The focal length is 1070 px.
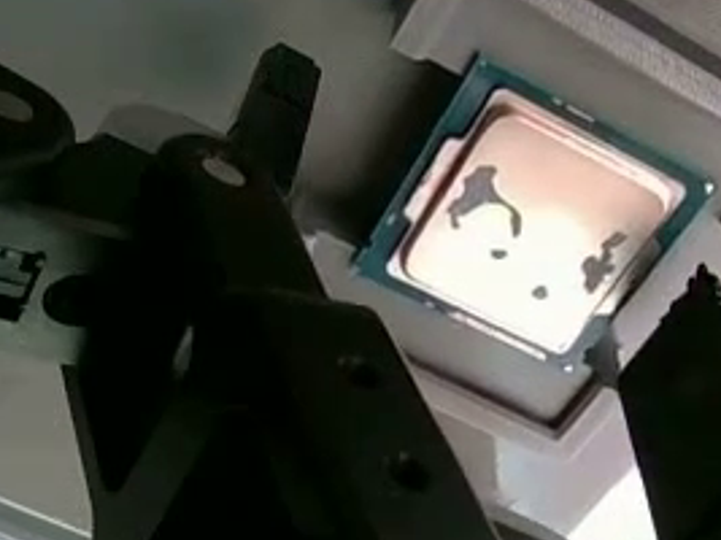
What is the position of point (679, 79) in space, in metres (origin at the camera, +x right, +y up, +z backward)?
(0.041, 0.025, -0.137)

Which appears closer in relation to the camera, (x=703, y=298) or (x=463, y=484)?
(x=463, y=484)

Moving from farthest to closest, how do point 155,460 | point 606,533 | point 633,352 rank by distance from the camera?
1. point 606,533
2. point 633,352
3. point 155,460

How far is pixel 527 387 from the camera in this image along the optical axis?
166 mm

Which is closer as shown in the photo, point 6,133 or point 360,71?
point 6,133

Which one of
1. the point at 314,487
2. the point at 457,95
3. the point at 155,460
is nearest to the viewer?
the point at 314,487

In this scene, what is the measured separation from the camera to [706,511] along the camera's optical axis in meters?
0.127

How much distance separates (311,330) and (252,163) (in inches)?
1.23

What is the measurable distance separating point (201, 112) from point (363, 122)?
0.077ft

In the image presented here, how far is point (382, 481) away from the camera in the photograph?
0.078 meters

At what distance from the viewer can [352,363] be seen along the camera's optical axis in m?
0.091

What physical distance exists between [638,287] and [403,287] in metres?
0.034

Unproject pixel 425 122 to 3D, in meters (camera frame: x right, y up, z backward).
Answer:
(0.009, 0.021, -0.154)

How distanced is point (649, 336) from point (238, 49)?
0.077 m

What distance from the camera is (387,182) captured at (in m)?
0.159

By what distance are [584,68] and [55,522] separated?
14.1 cm

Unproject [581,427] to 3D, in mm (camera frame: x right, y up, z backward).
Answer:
(35, -25, -166)

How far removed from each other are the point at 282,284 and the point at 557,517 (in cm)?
11.3

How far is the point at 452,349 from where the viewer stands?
0.163m

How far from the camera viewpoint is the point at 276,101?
0.137m

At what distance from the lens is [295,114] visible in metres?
0.138

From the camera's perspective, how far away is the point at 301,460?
0.265 ft

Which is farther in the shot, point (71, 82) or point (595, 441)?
point (595, 441)
